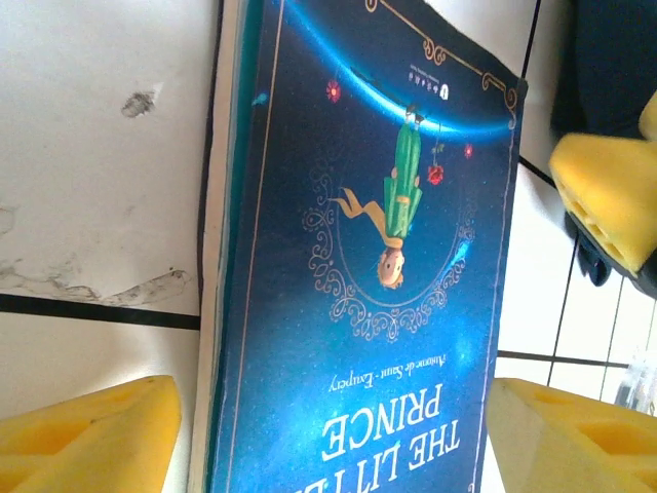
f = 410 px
### The spot at (x=83, y=226) or the spot at (x=386, y=251): which one is nearer the camera?
The spot at (x=83, y=226)

### Which has the larger depth value, the spot at (x=635, y=163) or the spot at (x=237, y=471)?
The spot at (x=635, y=163)

### What is the true 3D distance from the spot at (x=606, y=351) to the spot at (x=237, y=471)? I need it in cm.
Approx. 31.6 cm

### Depth difference? the spot at (x=606, y=351) vs. the spot at (x=94, y=369). I need it in cm.
Approx. 21.4 cm

